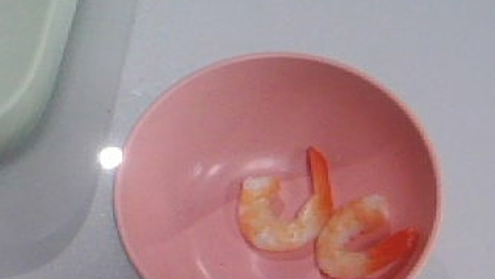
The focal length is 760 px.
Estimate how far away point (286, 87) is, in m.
0.35
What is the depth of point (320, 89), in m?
0.35
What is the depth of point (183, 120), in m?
0.34
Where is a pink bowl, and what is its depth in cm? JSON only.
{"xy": [246, 118], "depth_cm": 35.5}
